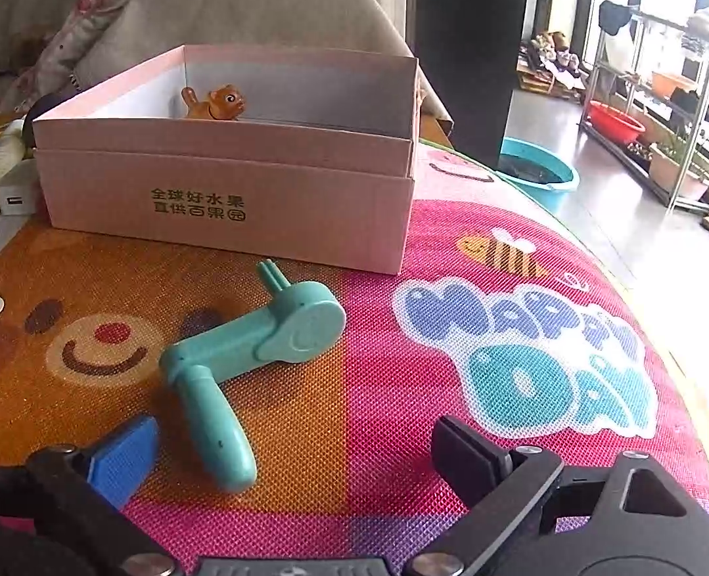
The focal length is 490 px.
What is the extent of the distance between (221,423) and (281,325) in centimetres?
4.2

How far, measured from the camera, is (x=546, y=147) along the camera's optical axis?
204.1cm

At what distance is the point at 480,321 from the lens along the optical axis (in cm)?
21.4

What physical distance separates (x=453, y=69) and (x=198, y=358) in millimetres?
990

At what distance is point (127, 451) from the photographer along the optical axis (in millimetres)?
105

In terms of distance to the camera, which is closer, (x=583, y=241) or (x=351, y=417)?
(x=351, y=417)

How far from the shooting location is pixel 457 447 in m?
0.124

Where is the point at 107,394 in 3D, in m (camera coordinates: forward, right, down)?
(0.163, -0.091, 0.040)

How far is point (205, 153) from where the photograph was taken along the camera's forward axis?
208 millimetres

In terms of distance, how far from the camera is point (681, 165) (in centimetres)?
164.1

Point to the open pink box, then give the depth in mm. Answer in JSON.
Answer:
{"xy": [220, 205], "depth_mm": 223}

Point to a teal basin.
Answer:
[539, 178]

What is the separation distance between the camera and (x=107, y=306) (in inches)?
7.90

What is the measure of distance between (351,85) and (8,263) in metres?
0.277

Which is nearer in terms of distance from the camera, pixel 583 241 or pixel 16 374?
pixel 16 374

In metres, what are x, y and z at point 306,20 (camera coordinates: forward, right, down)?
(0.435, -0.040, -0.266)

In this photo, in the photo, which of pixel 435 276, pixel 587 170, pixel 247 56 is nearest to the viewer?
pixel 435 276

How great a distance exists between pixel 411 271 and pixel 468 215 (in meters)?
0.075

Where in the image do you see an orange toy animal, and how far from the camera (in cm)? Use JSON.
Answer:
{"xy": [217, 102], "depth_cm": 33.9}

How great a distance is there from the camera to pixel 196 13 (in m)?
0.426
